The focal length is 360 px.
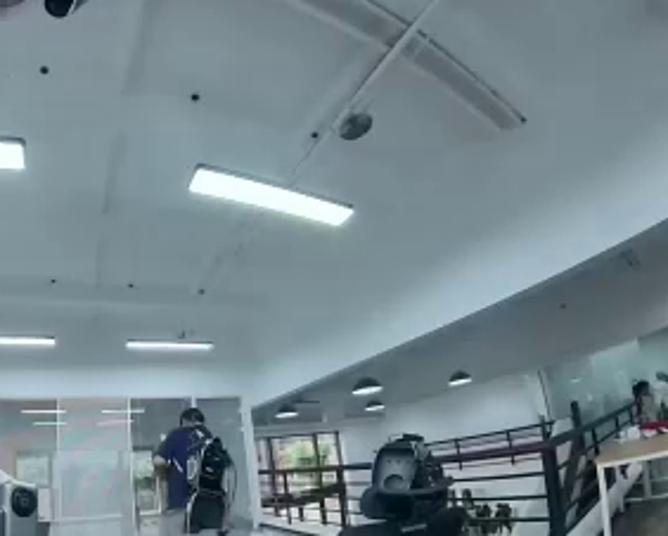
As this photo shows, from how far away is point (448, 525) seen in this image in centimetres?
111.3

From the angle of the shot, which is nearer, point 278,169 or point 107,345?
point 278,169

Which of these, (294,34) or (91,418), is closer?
(294,34)

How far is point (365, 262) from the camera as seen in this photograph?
4.248 meters

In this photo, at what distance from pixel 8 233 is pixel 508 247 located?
456.1cm

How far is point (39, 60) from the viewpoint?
5.488 feet

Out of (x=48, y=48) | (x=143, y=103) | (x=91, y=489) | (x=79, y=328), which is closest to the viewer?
(x=48, y=48)

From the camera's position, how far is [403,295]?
373.7cm

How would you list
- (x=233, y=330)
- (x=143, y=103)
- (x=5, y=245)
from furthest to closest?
1. (x=233, y=330)
2. (x=5, y=245)
3. (x=143, y=103)

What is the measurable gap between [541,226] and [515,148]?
28.06 inches

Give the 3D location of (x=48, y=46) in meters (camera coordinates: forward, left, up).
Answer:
(1.635, 1.577, 1.467)

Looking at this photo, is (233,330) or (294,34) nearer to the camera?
(294,34)

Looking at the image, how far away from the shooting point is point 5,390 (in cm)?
325.9

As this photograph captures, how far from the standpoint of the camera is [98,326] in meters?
4.366

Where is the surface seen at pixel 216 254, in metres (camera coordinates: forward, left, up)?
(3.965, 1.308, 0.178)

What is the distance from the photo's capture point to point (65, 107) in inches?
79.31

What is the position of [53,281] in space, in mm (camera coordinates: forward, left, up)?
(3451, 3296, -15)

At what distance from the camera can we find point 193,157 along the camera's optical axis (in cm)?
280.3

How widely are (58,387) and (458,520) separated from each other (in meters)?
4.945

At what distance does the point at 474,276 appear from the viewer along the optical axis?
10.421 feet

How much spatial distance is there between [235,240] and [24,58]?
2598mm

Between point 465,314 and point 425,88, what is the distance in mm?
1822

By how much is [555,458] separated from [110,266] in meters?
4.648
